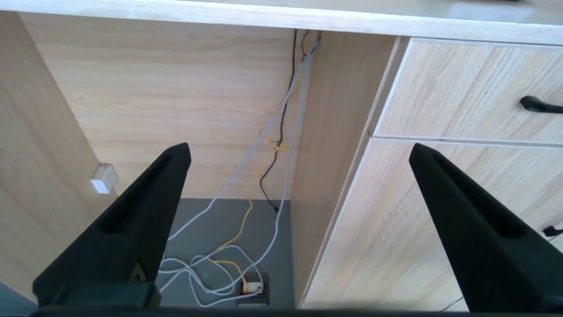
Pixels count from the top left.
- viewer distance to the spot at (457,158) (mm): 391
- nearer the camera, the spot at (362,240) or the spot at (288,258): spot at (362,240)
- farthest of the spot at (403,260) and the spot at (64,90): spot at (64,90)
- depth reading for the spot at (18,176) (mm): 771
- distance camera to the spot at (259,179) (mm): 1182
